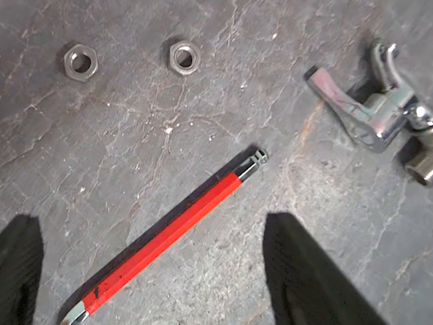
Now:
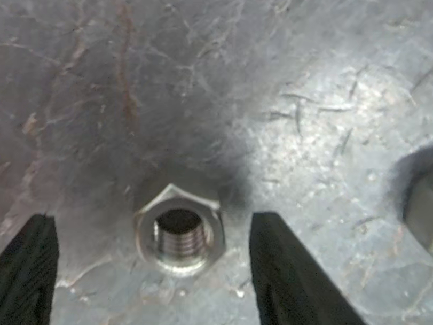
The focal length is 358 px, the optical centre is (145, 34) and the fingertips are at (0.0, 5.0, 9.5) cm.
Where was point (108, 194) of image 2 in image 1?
[54, 62]
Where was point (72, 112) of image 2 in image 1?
[42, 28]
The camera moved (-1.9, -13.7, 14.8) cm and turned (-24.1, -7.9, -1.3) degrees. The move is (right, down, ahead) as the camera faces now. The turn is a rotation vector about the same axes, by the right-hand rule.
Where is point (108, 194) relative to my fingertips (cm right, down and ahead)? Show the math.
In image 1: (54, 62)
Lens distortion: small
With the camera's turn undone = (54, 62) rotated by (24.1, 7.9, 1.3) degrees = (103, -94)
Disparity in y = -94 - 194 = -288 px
Pixels from centre = -94 - 34 = -128 px
Depth = (focal length · move down - pixels from centre · move ahead) / disparity = (358 · (-13.7) - (-128) · 14.8) / (-288) = (-4904.6 - (-1894.4)) / (-288) = -3010.2 / (-288) = 10.5 cm
Right of the camera ≈ -1.1 cm
Down from the camera ≈ 4.4 cm
From the fingertips = (right, down, depth) - fingertips = (-1.1, 4.4, 10.5) - (0.0, 5.0, 9.5) = (-1.1, -0.6, 1.0) cm
Between the fingers? maybe
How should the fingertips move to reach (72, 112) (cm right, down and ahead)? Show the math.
In image 1: (42, 28)
Lens distortion: small
With the camera's turn undone = (42, 28) rotated by (24.1, 7.9, 1.3) degrees = (89, -133)
Disparity in y = -133 - 112 = -245 px
Pixels from centre = -133 - 34 = -167 px
Depth = (focal length · move down - pixels from centre · move ahead) / disparity = (358 · (-13.7) - (-167) · 14.8) / (-245) = (-4904.6 - (-2471.6)) / (-245) = -2433 / (-245) = 9.9 cm
Right of the camera ≈ -2.0 cm
Down from the camera ≈ 2.0 cm
From the fingertips = (right, down, depth) - fingertips = (-2.0, 2.0, 9.9) - (0.0, 5.0, 9.5) = (-2.0, -3.0, 0.4) cm
Between the fingers? no
